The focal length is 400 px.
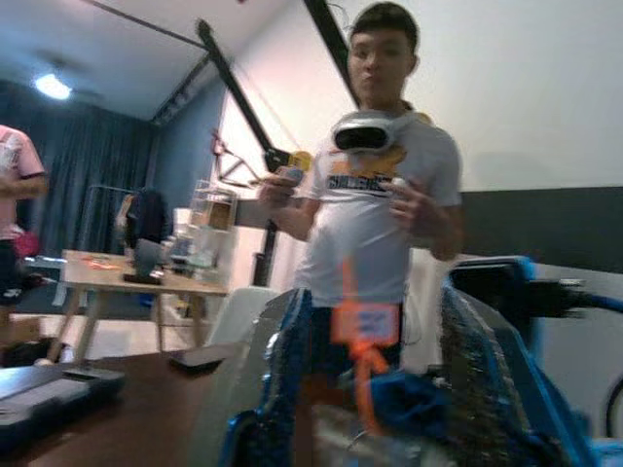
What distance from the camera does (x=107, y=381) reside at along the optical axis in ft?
1.940

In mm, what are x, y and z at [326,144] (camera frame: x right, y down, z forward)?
(30, -256, 1147)

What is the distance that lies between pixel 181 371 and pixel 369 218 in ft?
1.848

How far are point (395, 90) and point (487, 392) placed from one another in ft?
3.471

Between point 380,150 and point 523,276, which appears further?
point 380,150

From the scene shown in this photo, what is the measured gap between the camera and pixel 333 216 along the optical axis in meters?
1.070

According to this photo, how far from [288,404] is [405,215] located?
2.465 ft

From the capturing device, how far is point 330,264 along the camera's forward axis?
3.474 ft

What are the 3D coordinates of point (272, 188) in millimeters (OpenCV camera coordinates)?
(-111, -113, 1001)

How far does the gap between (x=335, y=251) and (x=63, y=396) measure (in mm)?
676

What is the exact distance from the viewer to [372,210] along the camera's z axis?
1022mm

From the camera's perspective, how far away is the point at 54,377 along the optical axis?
0.637 m

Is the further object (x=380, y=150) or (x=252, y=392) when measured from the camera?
(x=380, y=150)

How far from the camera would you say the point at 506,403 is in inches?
2.87

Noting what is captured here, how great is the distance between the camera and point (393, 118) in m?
1.050

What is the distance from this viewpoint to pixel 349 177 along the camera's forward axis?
1.061 metres

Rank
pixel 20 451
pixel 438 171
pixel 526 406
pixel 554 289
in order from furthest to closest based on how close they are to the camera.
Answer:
pixel 438 171
pixel 20 451
pixel 554 289
pixel 526 406

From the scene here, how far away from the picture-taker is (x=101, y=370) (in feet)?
2.050

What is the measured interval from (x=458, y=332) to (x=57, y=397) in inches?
23.28

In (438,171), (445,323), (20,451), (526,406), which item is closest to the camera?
(526,406)

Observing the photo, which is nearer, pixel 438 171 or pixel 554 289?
pixel 554 289

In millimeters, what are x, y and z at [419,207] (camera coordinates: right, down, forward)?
(205, -51, 790)

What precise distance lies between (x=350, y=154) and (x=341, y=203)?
0.137 metres
